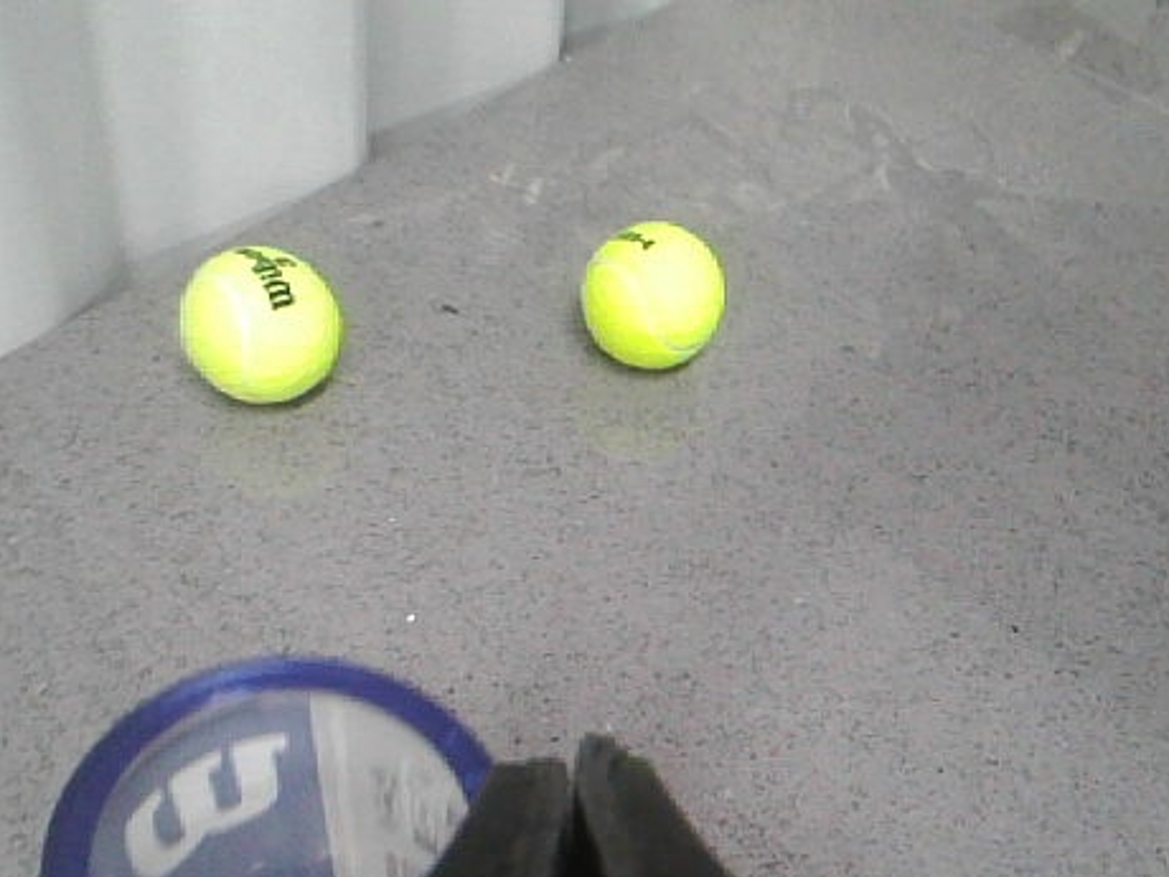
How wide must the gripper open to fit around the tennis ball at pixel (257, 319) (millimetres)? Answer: 67 mm.
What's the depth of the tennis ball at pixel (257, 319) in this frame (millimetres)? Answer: 519 mm.
